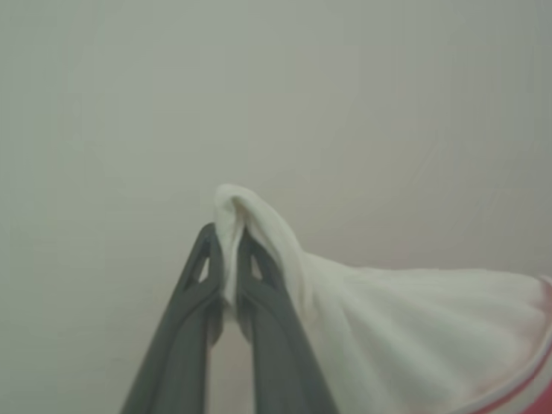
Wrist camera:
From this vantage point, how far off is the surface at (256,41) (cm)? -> 34.1 centimeters.
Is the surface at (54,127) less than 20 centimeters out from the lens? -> No.
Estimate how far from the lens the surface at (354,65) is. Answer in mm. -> 368 millimeters.
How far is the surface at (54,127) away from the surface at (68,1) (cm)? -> 10.9 centimeters.
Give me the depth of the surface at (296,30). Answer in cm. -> 34.8 centimeters.
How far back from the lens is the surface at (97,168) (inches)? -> 13.1 inches.
